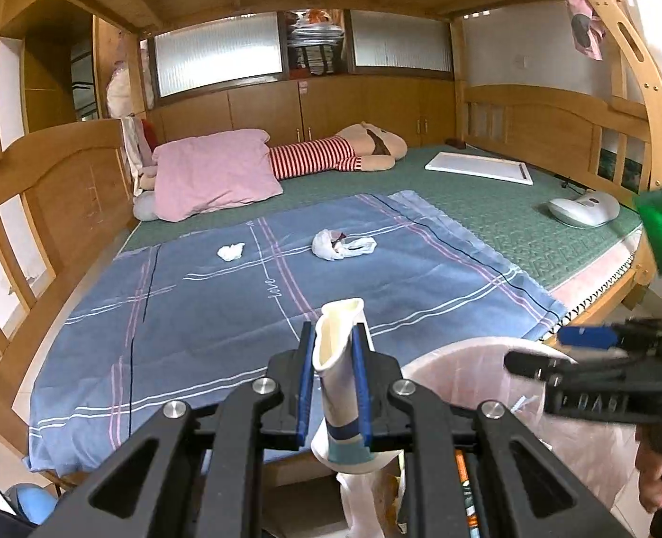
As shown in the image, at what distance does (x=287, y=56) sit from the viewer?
131.3 cm

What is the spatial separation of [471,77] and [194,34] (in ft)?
5.703

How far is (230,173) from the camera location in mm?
1016

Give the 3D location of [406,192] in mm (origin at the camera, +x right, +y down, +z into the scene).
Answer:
(250, -253, 919)

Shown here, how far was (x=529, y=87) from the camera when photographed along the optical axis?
3.361 feet

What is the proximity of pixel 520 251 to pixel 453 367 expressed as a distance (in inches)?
17.46

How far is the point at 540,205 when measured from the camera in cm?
79.1

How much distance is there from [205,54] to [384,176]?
1221 mm

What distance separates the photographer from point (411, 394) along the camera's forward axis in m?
0.075

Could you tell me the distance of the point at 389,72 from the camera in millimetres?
1462

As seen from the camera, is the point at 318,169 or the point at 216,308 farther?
the point at 318,169

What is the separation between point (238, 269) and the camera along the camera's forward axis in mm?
620

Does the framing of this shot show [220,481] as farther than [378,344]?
No

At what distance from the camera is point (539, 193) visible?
894 millimetres

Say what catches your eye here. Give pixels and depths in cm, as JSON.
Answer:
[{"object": "blue blanket", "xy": [202, 314], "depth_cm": 49.7}, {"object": "bed", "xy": [509, 206], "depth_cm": 80.4}, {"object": "crumpled tissue", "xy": [231, 251], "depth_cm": 64.5}, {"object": "white plastic bag", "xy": [342, 245], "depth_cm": 60.5}, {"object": "paper cup", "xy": [339, 381], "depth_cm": 10.3}]

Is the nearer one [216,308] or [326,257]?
[216,308]

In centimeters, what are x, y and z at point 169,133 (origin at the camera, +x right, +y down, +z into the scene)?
(-87.6, -72.4, 127.3)

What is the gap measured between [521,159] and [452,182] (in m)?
0.687
